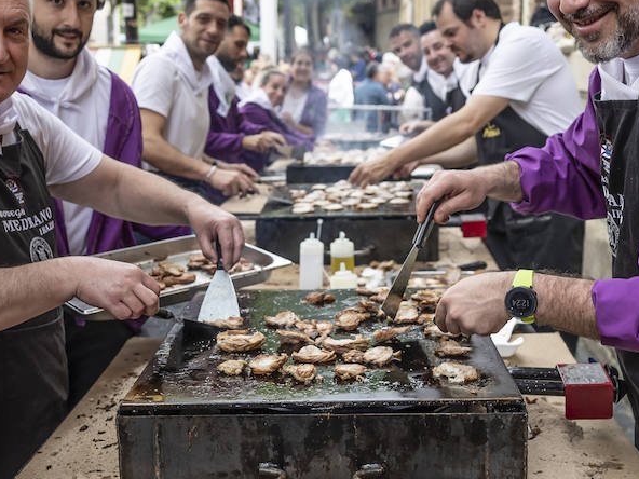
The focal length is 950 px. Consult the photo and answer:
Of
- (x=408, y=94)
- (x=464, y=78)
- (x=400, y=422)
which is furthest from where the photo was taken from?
(x=408, y=94)

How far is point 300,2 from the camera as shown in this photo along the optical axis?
32.7 m

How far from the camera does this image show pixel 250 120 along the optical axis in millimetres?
8735

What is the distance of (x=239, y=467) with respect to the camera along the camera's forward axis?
2.13m

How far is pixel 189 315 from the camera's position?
294 cm

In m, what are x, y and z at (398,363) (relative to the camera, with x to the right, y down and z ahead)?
(0.20, 0.31, 2.41)

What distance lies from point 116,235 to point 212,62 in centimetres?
277

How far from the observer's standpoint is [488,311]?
2.21m

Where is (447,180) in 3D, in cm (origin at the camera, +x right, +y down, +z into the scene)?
(43, -20, 320)

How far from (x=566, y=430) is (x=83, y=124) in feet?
8.37

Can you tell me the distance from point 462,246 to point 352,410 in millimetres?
2924

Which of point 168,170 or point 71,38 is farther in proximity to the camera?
point 168,170

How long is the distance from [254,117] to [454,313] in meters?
6.72

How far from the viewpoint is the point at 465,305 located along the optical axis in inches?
87.5

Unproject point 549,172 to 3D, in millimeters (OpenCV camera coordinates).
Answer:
(754, -222, 3125)

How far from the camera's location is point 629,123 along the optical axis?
2.52 metres

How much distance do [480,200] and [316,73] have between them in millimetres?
22260

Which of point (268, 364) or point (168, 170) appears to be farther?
point (168, 170)

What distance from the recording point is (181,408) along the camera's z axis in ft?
6.85

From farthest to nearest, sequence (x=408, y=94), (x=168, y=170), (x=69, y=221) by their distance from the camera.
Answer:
(x=408, y=94) → (x=168, y=170) → (x=69, y=221)

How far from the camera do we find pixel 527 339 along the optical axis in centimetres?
339

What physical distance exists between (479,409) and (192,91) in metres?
4.20

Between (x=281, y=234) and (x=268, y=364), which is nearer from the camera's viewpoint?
(x=268, y=364)
